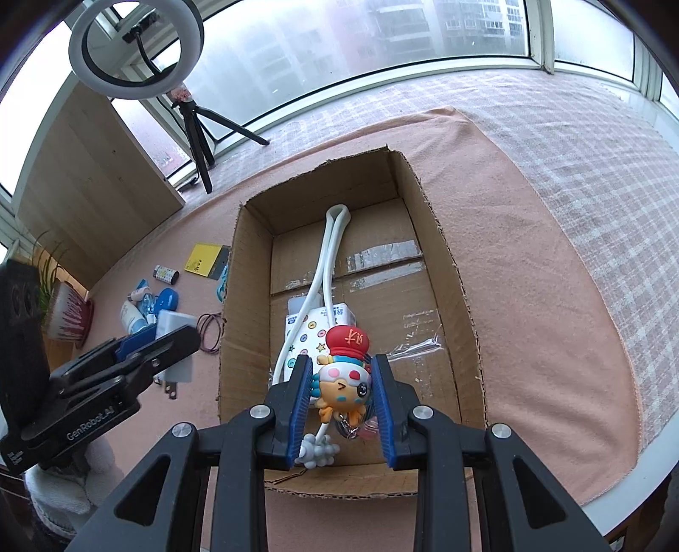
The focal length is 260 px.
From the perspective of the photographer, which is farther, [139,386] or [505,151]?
[505,151]

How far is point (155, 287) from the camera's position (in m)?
0.361

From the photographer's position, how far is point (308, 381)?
104 mm

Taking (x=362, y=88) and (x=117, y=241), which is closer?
(x=362, y=88)

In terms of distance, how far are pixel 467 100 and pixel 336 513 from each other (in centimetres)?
56.8

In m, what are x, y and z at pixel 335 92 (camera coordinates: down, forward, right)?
(-0.412, 0.418, -0.009)

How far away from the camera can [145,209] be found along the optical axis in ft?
1.385

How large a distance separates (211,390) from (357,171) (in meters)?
0.268

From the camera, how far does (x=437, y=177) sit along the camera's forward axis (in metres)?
0.254

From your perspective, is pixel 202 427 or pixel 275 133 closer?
pixel 202 427

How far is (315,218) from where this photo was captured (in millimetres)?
273

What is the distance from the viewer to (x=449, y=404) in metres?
0.162

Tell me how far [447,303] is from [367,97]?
45.2 centimetres

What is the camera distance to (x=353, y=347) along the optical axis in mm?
119

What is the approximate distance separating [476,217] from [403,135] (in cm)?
17.3

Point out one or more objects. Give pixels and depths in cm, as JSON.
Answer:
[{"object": "white power strip", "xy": [314, 327], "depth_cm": 19.5}]

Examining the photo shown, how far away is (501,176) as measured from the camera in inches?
8.92

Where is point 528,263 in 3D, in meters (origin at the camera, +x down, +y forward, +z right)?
(-0.028, 0.185, 0.164)
